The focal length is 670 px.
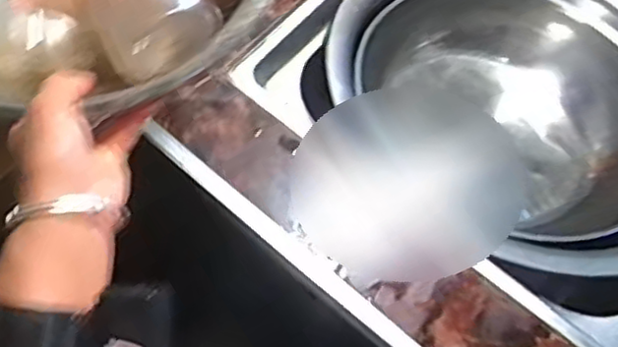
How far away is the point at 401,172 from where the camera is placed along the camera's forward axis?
809 millimetres

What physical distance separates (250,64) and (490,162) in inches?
11.30

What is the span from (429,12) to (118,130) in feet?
1.62

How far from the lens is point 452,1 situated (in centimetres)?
78.5

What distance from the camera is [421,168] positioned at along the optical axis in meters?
0.80

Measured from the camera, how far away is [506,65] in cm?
80.6

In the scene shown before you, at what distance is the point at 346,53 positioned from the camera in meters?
0.68

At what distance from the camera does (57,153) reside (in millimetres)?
333

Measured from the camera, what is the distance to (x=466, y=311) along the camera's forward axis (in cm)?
57.0

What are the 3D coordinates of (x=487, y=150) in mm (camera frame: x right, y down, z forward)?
(176, -27, 769)

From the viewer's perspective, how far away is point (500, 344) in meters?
0.56

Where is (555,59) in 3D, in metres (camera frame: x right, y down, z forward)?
(0.240, -0.120, 0.760)

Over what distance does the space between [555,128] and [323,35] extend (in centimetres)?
30.0

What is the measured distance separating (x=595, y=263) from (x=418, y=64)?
290 millimetres

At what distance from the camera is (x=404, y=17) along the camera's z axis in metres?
0.79

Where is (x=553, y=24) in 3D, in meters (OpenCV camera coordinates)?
(0.241, -0.159, 0.767)
